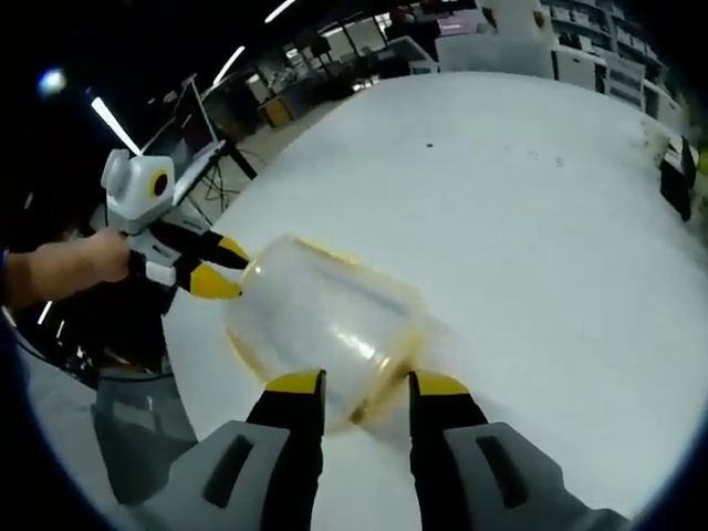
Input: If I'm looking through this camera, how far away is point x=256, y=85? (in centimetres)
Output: From the lens, point x=256, y=85 is about 366.8 cm away.
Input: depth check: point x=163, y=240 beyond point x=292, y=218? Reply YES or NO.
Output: NO
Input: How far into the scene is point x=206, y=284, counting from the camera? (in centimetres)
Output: In camera coordinates, point x=206, y=284 has a depth of 16.8 cm.
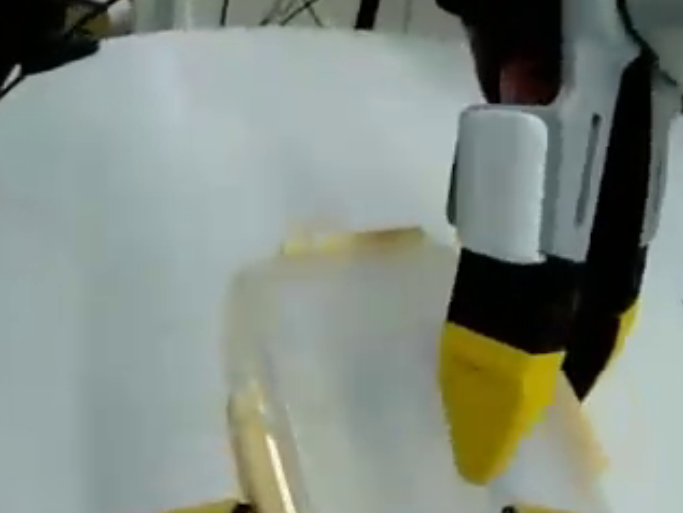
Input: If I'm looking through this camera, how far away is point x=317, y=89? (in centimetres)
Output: From the lens, point x=317, y=89 is about 42.4 cm away.
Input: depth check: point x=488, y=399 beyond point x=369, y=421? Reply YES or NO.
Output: NO
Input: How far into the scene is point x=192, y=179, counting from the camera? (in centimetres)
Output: In camera coordinates, point x=192, y=179 has a depth of 30.3 cm.
